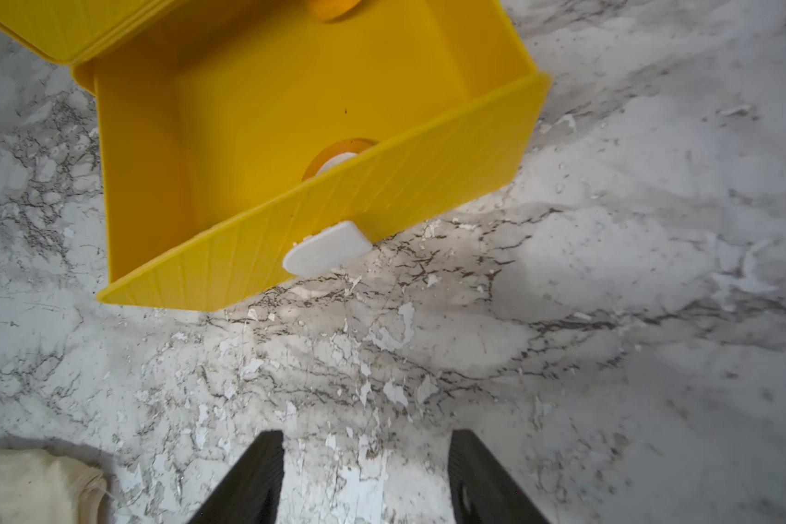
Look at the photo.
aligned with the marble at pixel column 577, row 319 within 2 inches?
no
